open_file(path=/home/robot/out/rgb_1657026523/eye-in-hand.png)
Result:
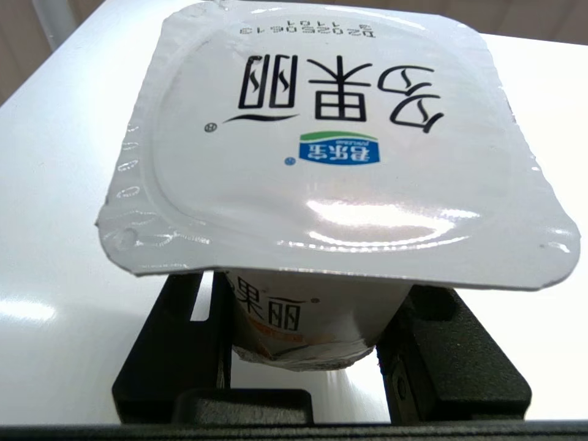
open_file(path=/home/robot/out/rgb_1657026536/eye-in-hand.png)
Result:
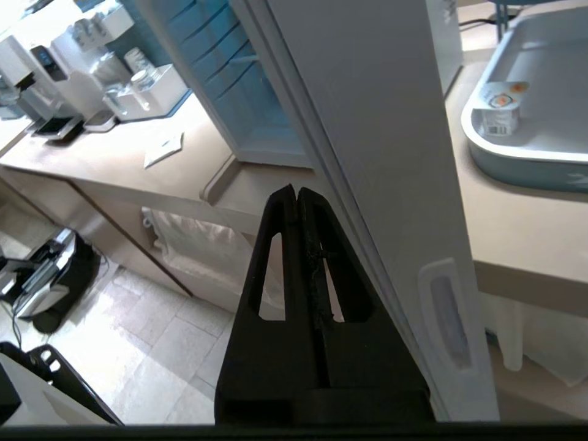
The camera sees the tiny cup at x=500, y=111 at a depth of 58.9 cm.
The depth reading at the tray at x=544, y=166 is 51.9 cm.
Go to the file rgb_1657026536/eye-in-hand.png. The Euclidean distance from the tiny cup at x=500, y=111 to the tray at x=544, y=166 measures 11.4 cm.
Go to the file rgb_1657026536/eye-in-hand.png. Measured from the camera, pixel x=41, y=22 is 140.7 cm away.
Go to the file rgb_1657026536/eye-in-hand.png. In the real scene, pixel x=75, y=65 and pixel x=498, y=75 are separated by 132.1 cm, point to point.
